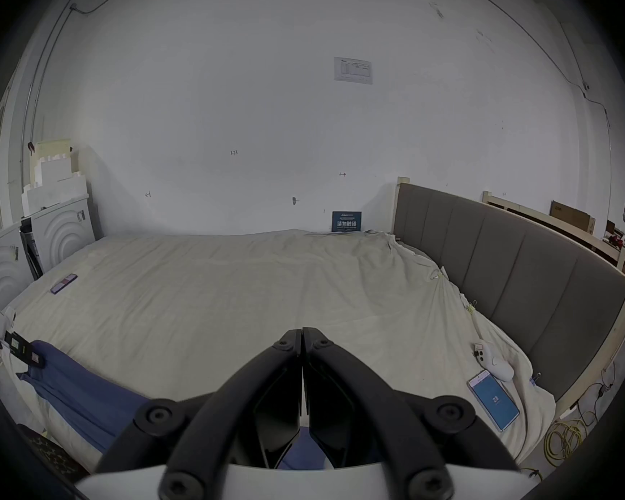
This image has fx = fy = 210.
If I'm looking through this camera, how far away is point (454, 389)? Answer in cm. 28.6 cm
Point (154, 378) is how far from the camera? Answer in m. 0.286 m
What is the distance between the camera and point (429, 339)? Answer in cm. 41.2 cm
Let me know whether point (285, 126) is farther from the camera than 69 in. no
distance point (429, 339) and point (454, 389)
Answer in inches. 5.6 in
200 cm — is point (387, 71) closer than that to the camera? yes
